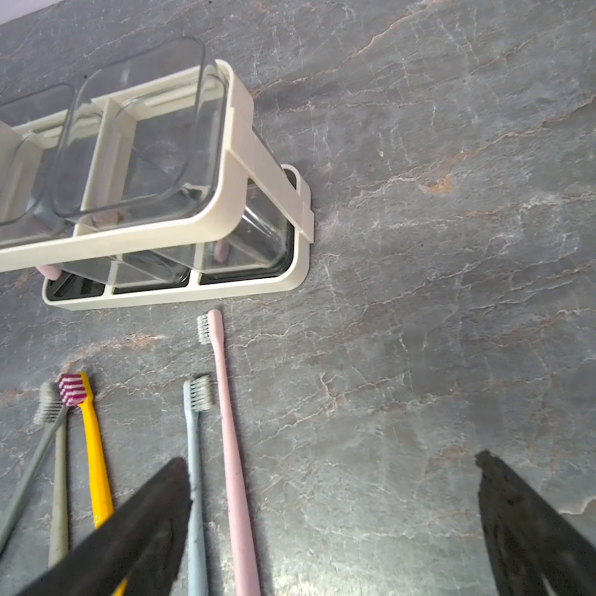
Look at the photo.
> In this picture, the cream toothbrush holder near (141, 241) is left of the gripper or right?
Left
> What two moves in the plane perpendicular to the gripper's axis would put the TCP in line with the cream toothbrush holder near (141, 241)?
91 mm to the left, 37 mm up
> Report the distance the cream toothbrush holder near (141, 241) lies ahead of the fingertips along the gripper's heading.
Around 86 mm
